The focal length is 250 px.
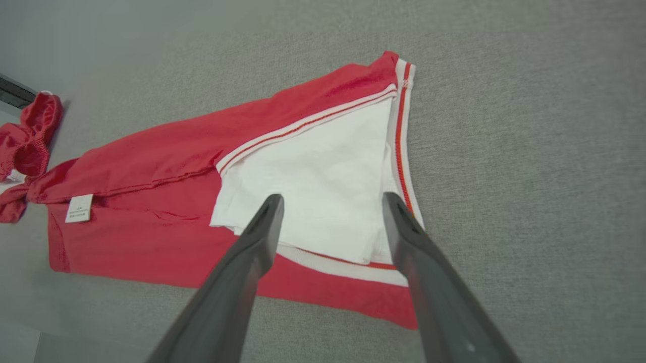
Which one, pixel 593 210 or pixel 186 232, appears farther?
pixel 186 232

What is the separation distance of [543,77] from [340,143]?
146 millimetres

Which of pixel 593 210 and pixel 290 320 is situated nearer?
pixel 593 210

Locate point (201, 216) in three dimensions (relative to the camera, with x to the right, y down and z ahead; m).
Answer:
(-0.112, 0.033, 0.229)

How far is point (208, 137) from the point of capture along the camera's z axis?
24.2 centimetres

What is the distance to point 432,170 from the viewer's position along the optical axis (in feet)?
0.567

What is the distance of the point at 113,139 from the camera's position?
1.079ft

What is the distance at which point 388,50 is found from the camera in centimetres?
21.3

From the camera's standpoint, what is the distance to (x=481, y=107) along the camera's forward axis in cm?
17.2

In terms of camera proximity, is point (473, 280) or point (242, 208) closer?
point (473, 280)

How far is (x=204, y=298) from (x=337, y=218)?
12.2 centimetres

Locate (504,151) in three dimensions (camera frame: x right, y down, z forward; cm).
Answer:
(11.9, -1.9, 16.0)

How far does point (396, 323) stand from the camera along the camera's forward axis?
156 mm

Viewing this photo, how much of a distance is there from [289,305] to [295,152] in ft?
0.385

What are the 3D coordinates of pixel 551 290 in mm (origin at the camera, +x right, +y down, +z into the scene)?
(131, 63, 136)

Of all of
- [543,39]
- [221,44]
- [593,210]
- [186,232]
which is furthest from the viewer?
[221,44]

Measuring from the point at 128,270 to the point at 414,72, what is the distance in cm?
32.7

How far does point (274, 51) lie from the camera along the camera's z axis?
0.265 meters

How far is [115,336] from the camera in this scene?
249 millimetres

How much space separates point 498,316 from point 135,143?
1.188 feet

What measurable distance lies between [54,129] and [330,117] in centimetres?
54.6

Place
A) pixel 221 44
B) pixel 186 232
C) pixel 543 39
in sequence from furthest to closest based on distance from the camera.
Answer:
1. pixel 221 44
2. pixel 186 232
3. pixel 543 39

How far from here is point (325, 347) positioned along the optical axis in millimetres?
174
